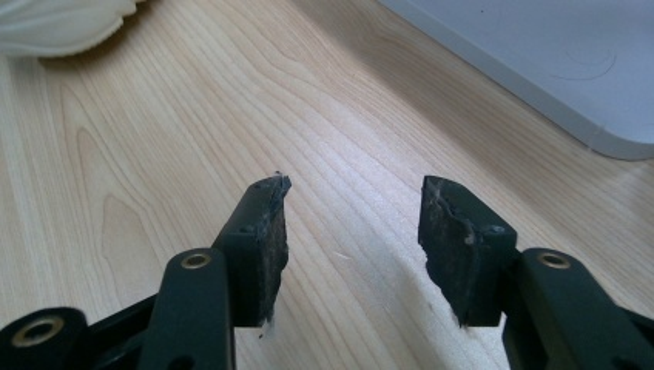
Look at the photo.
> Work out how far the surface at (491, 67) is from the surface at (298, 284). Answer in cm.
14.4
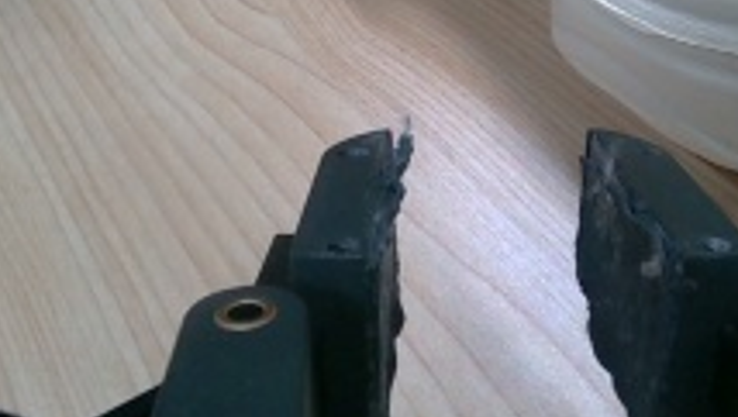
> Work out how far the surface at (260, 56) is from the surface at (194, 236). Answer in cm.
5.9
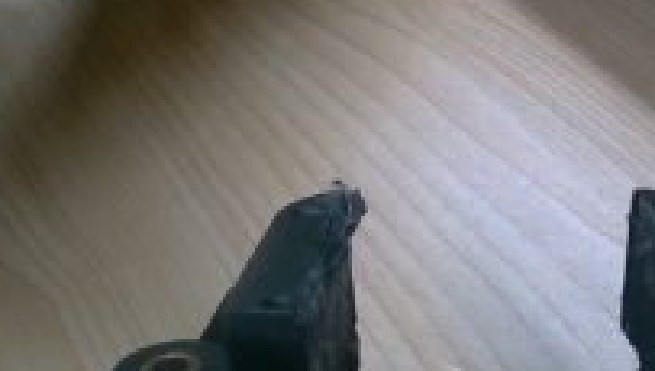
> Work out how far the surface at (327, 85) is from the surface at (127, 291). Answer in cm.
7.5
